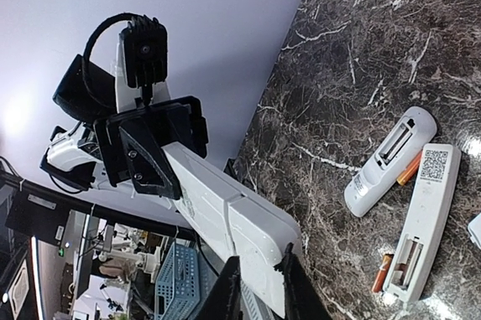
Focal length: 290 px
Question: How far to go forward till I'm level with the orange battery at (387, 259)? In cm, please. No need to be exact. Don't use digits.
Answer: ten centimetres

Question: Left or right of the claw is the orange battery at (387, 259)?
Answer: right

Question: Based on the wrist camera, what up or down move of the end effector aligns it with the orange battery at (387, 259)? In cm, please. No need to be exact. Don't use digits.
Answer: fifteen centimetres down

